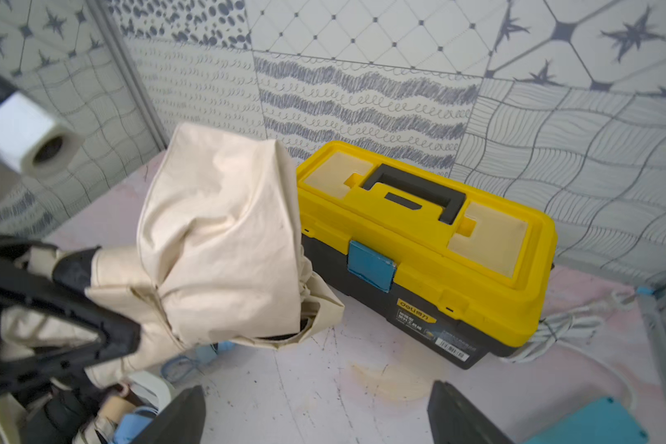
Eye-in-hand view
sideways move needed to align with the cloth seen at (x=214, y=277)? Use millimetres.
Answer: 49 millimetres to the left.
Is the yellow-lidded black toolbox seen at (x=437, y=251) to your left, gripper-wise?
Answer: No.
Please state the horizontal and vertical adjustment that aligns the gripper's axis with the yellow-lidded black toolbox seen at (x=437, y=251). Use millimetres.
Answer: 138 millimetres to the right and 61 millimetres down.
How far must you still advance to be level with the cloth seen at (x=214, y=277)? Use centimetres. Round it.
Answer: 5 centimetres.
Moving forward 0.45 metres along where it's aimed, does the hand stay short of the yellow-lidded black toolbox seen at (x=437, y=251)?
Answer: No.
